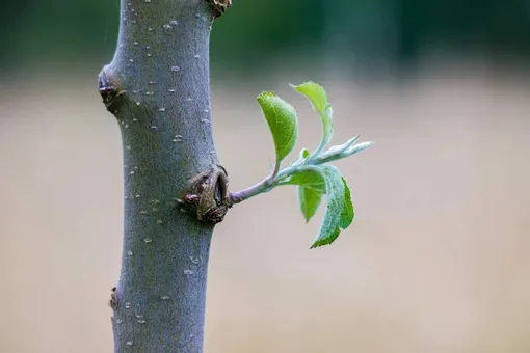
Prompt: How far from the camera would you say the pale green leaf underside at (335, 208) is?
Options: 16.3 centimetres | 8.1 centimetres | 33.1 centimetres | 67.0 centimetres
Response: 33.1 centimetres

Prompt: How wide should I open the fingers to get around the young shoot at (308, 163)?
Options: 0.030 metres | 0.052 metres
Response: 0.052 metres

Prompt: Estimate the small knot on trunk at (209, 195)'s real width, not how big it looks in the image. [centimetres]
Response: 1.8 centimetres

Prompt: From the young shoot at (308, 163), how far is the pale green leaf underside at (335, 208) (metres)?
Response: 0.018 metres

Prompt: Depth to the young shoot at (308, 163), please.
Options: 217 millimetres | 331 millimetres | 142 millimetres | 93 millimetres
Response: 331 millimetres

